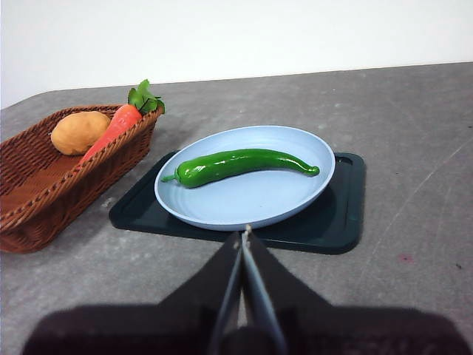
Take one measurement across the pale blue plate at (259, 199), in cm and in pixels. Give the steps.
Real size ≈ 18.6 cm
Edge pixels: (156, 195), (334, 162)
Size in the image = √((334 - 156)² + (195 - 162)²) = 181 px
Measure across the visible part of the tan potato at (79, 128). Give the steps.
Real size ≈ 7.7 cm
Edge pixels: (59, 150), (96, 111)
Size in the image = √((96 - 59)² + (150 - 111)²) = 54 px
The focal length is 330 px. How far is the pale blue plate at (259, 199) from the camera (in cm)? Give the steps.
Depth = focal length × real size / size in the image = 330 × 18.6 / 181 = 33.9 cm
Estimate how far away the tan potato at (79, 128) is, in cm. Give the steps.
Depth = focal length × real size / size in the image = 330 × 7.7 / 54 = 47.1 cm
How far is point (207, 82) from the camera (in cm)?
79.4
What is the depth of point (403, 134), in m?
0.430
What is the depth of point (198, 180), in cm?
37.7
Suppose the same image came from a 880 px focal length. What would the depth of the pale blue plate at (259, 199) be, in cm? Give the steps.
Depth = focal length × real size / size in the image = 880 × 18.6 / 181 = 90.4 cm
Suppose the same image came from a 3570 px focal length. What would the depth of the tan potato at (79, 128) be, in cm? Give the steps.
Depth = focal length × real size / size in the image = 3570 × 7.7 / 54 = 509.1 cm
